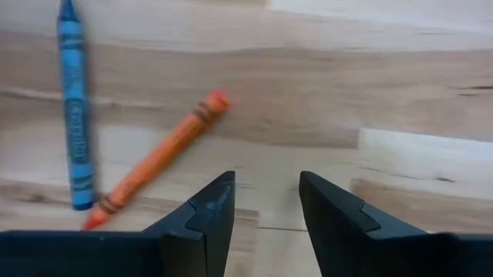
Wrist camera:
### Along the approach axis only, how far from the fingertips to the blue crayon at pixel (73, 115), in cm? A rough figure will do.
1 cm

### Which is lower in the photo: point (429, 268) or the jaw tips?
Point (429, 268)

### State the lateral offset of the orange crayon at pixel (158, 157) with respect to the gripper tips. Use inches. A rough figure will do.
Left: 2 in

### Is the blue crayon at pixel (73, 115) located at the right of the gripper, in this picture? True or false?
False

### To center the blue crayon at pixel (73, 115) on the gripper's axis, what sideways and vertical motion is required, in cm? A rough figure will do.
Left: 9 cm and up: 3 cm

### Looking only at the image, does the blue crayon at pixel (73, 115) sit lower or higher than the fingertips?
Higher

